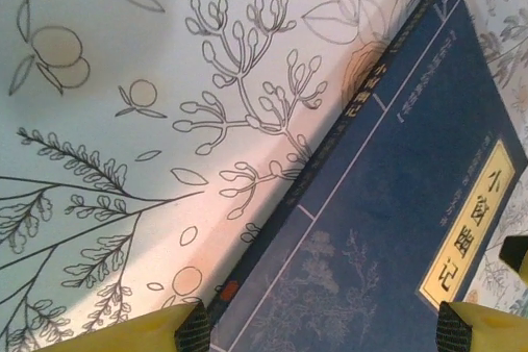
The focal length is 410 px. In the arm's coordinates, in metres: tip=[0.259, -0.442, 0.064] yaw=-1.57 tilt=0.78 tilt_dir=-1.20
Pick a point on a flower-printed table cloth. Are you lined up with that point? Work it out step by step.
Flower-printed table cloth: at (170, 66)
Going straight down, the gripper lands at: (227, 266)
Gap right in the picture ≈ -0.013 m
Gap up in the picture ≈ 0.059 m
Picture right, in the arm's axes = (cos(yaw), sin(yaw)) = (cos(-1.57), sin(-1.57)) = (0.001, -1.000)
Picture up, in the arm's axes = (-sin(yaw), cos(yaw)) = (1.000, 0.001)
Move = gap right × picture right + gap up × picture up = -0.013 × (0.001, -1.000) + 0.059 × (1.000, 0.001) = (0.059, 0.013) m
Goal = tip + move = (0.259, -0.442) + (0.059, 0.013) = (0.318, -0.429) m
Length of the move = √(0.059² + 0.013²) = 0.060 m
Lined up (within 0.02 m)? 0.060 ≥ 0.02, so no
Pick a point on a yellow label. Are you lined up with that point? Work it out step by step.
Yellow label: at (456, 253)
Going straight down, the gripper lands at: (227, 266)
Gap right in the picture ≈ 0.123 m
Gap up in the picture ≈ -0.028 m (measured parallel to the ground, though from here the point appears above the landing spot)
Picture right, in the arm's axes = (cos(yaw), sin(yaw)) = (cos(-1.57), sin(-1.57)) = (0.001, -1.000)
Picture up, in the arm's axes = (-sin(yaw), cos(yaw)) = (1.000, 0.001)
Move = gap right × picture right + gap up × picture up = 0.123 × (0.001, -1.000) + (-0.028) × (1.000, 0.001) = (-0.028, -0.123) m
Goal = tip + move = (0.259, -0.442) + (-0.028, -0.123) = (0.231, -0.565) m
Length of the move = √((-0.028)² + (-0.123)²) = 0.126 m
Lined up (within 0.02 m)? 0.126 ≥ 0.02, so no
